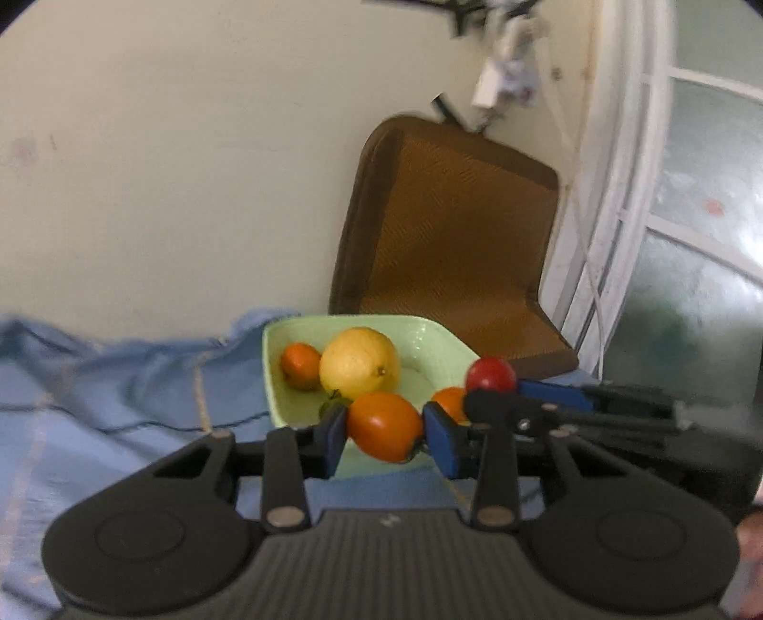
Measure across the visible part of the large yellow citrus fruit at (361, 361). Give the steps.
Actual span ≈ 6.2 cm
Edges: (319, 371), (397, 353)
Apparent span = sqrt((397 - 319)^2 + (371 - 353)^2) = 80 px
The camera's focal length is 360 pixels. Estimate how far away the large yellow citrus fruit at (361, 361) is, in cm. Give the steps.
Depth = focal length * actual span / apparent span = 360 * 6.2 / 80 = 27.9 cm
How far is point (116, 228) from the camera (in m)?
0.240
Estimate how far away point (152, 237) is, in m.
0.265
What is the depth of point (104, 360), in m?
0.252
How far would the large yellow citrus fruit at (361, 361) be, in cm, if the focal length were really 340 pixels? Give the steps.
Depth = focal length * actual span / apparent span = 340 * 6.2 / 80 = 26.4 cm
